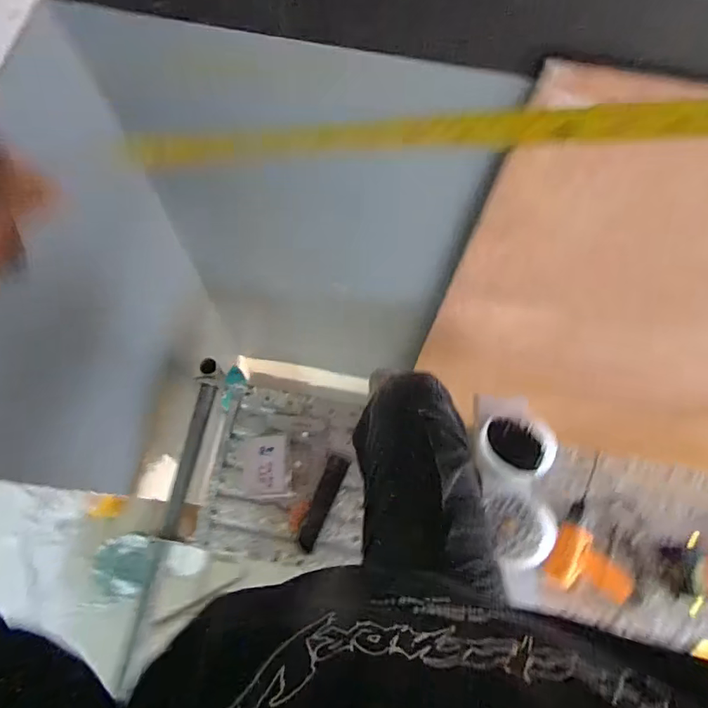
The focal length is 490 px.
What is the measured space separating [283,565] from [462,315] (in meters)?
0.688

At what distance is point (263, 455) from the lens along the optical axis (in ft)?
3.557

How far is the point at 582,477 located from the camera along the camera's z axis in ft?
3.766

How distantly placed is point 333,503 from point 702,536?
2.790ft

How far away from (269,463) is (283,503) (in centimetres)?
9.5

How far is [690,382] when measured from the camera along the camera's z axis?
121.8 cm

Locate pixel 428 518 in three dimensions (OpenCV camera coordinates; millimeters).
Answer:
(91, 199, 595)

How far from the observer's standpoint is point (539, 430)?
1137 millimetres

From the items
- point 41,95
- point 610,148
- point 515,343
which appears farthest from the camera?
point 515,343

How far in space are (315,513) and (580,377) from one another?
0.741 metres

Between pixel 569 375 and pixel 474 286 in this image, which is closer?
pixel 474 286

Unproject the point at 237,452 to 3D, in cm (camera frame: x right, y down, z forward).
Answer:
(-28.0, 23.6, 117.5)

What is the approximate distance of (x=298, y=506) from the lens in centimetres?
110.7

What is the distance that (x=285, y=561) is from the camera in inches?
42.40

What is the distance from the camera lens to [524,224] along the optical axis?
2.637 feet

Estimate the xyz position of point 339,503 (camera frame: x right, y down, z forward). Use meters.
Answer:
(-0.032, 0.336, 1.100)

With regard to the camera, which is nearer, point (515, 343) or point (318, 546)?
point (318, 546)

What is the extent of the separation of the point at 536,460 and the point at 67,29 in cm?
114.6

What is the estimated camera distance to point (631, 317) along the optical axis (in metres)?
1.015

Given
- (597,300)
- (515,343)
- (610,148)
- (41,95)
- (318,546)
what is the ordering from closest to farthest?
(41,95), (610,148), (597,300), (318,546), (515,343)

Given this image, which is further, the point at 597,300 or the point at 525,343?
the point at 525,343

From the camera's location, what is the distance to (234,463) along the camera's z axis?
1.173 meters

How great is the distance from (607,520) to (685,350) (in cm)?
42.4
